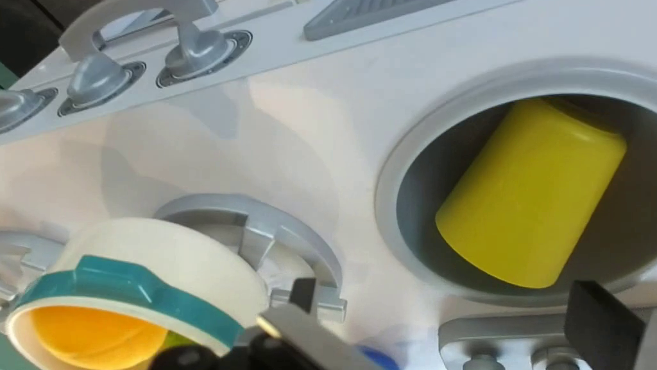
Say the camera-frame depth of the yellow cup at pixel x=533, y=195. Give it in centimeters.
22.8 cm

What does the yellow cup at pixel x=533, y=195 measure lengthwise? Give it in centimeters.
9.4 cm

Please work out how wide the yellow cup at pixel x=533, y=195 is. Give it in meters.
0.065 m

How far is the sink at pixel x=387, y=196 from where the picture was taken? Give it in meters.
0.242 m

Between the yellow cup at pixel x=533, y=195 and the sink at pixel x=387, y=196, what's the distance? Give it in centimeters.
7.1 cm

